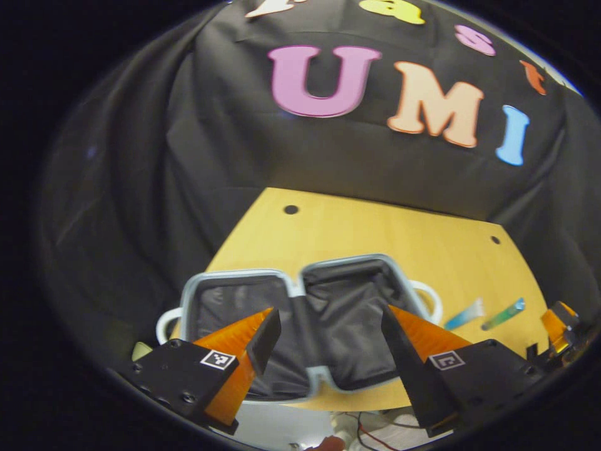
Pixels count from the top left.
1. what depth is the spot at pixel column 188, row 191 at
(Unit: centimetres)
78.9 cm
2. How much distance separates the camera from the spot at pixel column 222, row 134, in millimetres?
642 mm
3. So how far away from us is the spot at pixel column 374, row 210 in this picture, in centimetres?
66.9 cm
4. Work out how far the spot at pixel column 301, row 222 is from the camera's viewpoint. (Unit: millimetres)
610 mm
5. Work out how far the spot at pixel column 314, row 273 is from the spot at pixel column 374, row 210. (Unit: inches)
15.8 in
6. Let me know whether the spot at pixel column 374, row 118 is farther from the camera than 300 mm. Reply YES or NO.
YES
